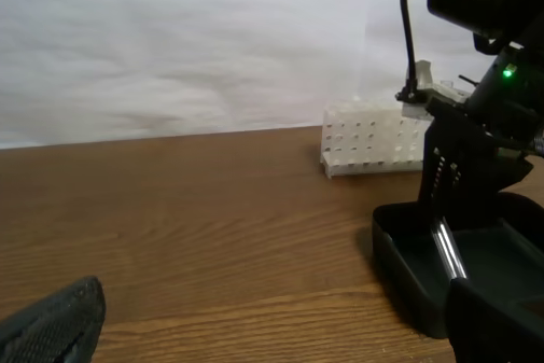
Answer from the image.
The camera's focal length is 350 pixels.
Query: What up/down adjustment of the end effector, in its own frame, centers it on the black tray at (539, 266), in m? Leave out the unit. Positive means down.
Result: 0.162
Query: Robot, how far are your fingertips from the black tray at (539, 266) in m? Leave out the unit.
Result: 0.364
